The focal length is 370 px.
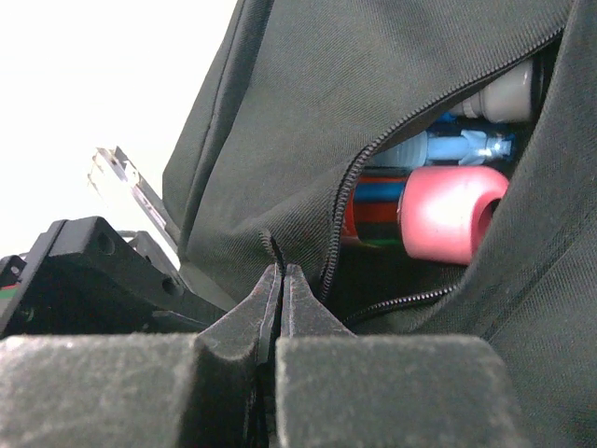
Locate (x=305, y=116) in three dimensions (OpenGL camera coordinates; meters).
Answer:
(0.002, 0.057, -0.188)

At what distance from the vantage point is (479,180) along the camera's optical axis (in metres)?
0.14

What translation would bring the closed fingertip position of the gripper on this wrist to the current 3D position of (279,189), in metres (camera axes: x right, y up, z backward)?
(-0.006, 0.038, -0.039)

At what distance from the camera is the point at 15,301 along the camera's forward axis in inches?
4.43

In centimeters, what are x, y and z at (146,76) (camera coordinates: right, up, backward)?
(-18.9, 18.4, -44.3)

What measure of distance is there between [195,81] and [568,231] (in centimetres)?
35.0

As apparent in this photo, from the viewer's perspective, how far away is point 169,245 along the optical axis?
394 millimetres

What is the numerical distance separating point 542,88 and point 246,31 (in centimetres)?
15.6

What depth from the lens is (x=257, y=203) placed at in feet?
0.65

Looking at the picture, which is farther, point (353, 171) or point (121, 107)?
point (121, 107)

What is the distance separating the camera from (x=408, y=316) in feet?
0.52

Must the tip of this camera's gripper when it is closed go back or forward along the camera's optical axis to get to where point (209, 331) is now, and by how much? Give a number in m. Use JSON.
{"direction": "back", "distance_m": 0.066}

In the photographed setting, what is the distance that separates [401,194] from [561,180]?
0.180ft

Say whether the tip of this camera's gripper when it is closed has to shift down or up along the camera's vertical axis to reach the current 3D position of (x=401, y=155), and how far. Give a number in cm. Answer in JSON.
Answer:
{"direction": "up", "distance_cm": 5.0}

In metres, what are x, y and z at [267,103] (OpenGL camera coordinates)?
(-0.020, 0.070, -0.208)

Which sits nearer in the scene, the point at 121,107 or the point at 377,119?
the point at 377,119

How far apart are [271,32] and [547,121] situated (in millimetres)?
151

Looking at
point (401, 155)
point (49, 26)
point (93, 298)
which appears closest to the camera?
point (93, 298)

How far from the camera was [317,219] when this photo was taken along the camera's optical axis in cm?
14.4

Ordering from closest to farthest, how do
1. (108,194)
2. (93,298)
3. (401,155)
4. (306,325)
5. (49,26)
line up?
1. (306,325)
2. (93,298)
3. (401,155)
4. (49,26)
5. (108,194)

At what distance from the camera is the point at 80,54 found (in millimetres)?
450

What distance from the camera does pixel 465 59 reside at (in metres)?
0.14

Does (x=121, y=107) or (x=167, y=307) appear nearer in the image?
(x=167, y=307)

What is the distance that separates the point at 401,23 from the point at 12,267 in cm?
18.1

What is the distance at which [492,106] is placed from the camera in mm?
141

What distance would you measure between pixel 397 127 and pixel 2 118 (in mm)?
501

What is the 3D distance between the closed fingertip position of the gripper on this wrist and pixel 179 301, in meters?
0.04
